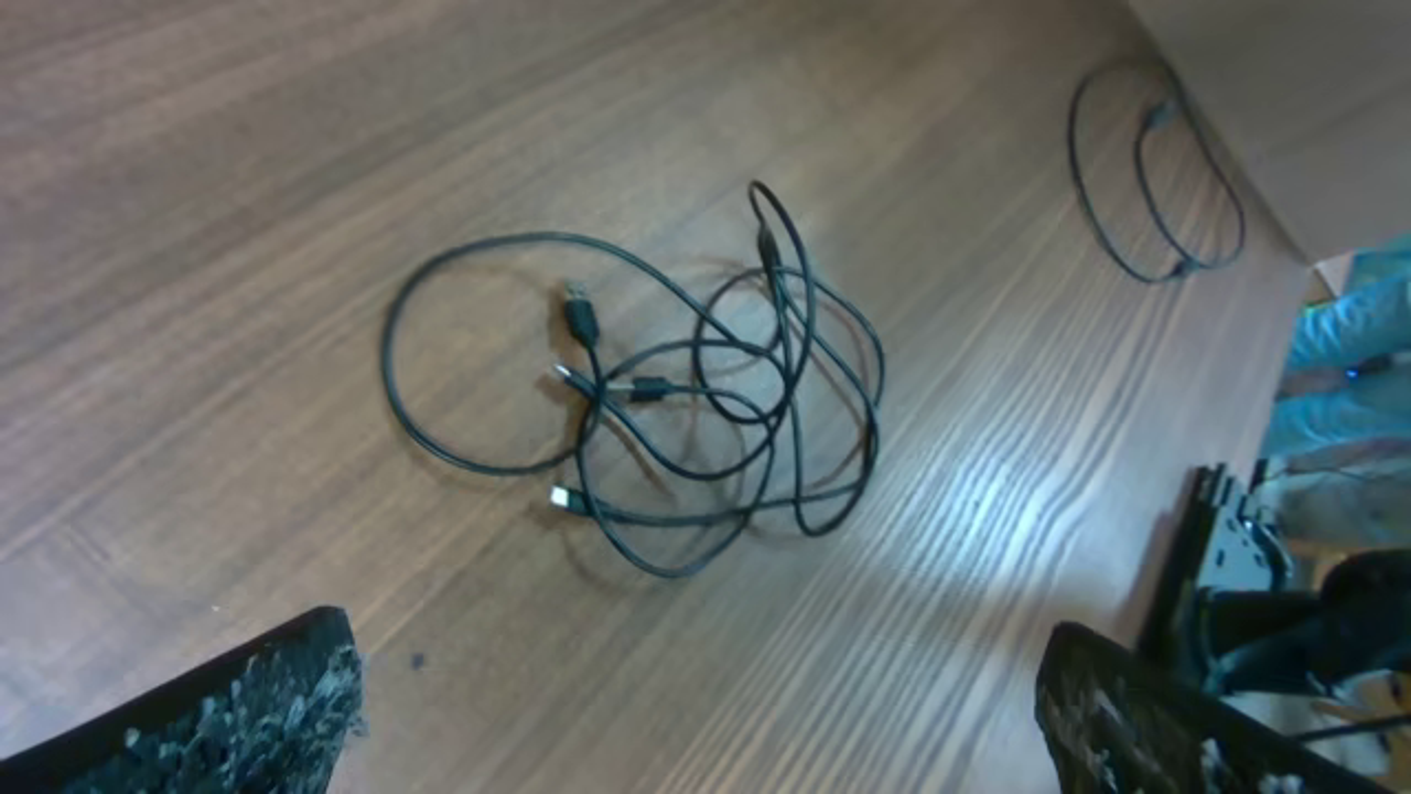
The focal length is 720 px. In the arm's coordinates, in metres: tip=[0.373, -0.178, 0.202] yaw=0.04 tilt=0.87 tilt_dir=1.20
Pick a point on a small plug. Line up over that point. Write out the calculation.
Small plug: at (580, 318)
Going straight down, the gripper lands at: (463, 637)
Error right in the image ≈ 0.035 m
Error up in the image ≈ 0.142 m
Image right, in the arm's axes = (cos(yaw), sin(yaw)) = (cos(0.04), sin(0.04)) = (0.999, 0.040)
Image up, in the arm's axes = (-sin(yaw), cos(yaw)) = (-0.040, 0.999)
Move = error right × image right + error up × image up = 0.035 × (0.999, 0.040) + 0.142 × (-0.040, 0.999) = (0.029, 0.143) m
New position = tip + move = (0.373, -0.178) + (0.029, 0.143) = (0.402, -0.035) m
Length of the move = √(0.029² + 0.143²) = 0.146 m
Lined up already (within 0.02 m)? 0.146 ≥ 0.02, so no
